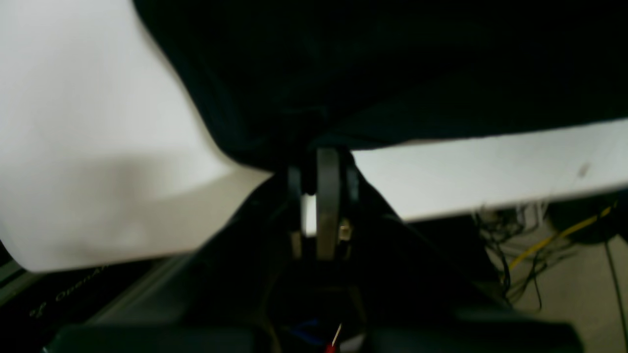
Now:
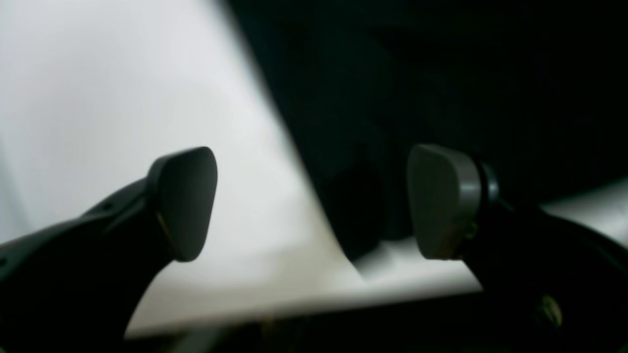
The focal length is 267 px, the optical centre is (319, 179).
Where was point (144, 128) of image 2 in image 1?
[51, 32]
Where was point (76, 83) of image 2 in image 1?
out of view
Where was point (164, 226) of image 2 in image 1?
on the gripper
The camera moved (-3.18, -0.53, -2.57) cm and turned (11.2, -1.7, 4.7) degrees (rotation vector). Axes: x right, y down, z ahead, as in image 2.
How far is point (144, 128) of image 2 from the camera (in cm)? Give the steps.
In image 1: (51, 32)
Lens distortion: too large to triangulate
Depth by eye ≈ 20.5 cm
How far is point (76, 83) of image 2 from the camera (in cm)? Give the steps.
In image 1: out of view, so can't triangulate
Depth by eye ≈ 22.3 cm
